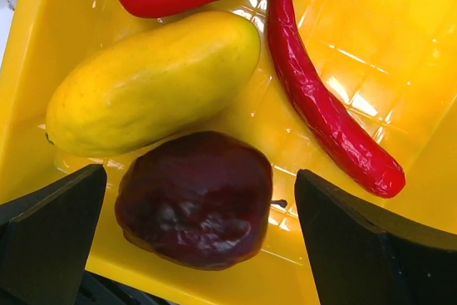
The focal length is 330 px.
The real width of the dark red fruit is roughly 8 centimetres.
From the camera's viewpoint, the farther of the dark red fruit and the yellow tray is the yellow tray.
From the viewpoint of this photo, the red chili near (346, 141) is 18 centimetres away.
